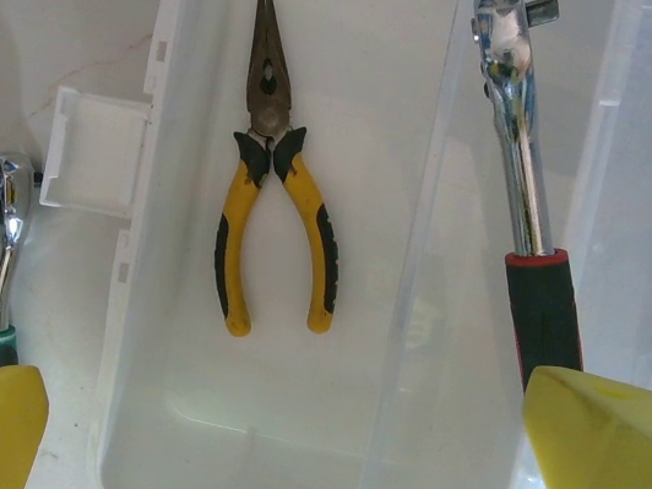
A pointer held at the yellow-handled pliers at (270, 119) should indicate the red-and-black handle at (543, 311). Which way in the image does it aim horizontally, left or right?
Right.
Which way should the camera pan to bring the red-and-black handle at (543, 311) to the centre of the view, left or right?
Right.
